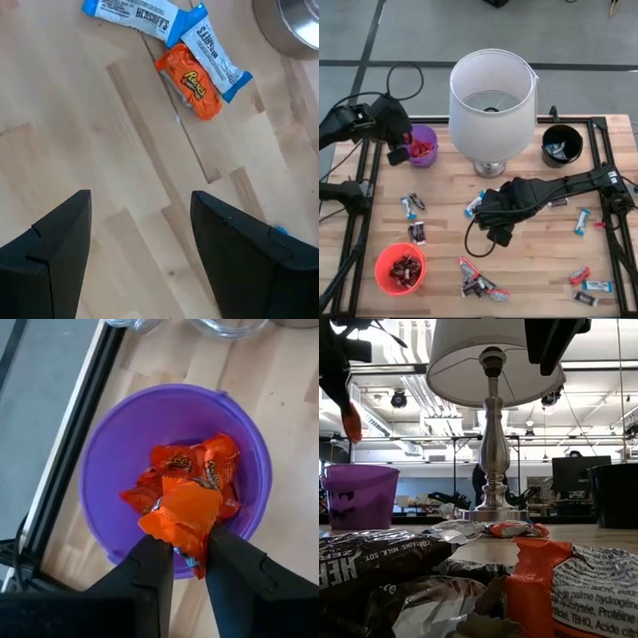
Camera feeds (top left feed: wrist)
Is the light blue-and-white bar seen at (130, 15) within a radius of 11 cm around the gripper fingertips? nope
